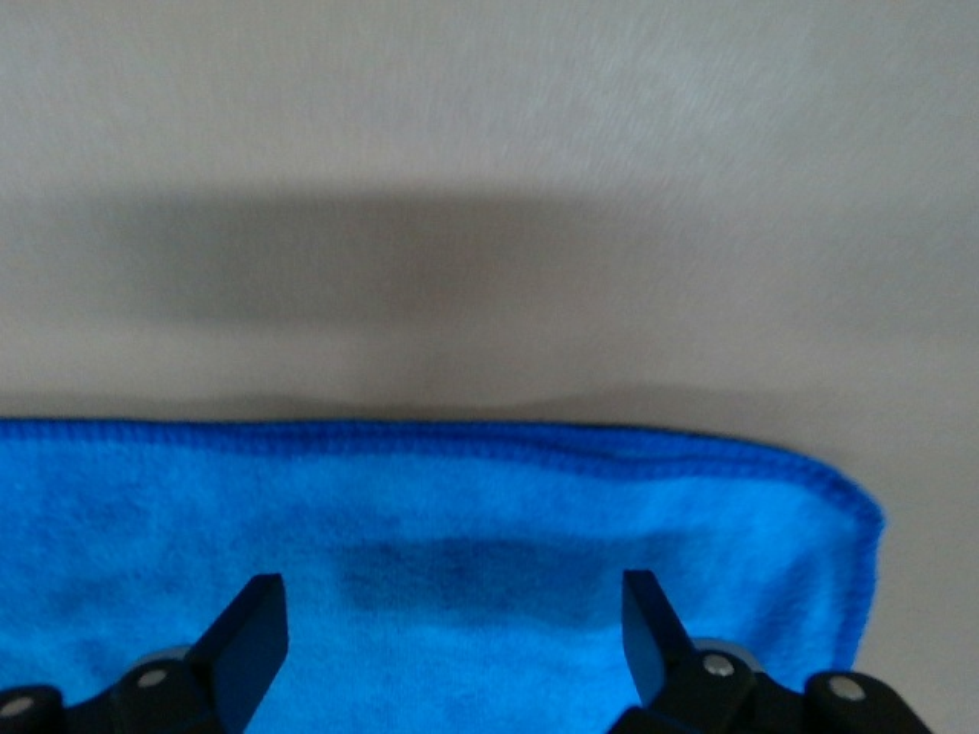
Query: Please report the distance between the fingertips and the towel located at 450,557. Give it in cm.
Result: about 0.9 centimeters
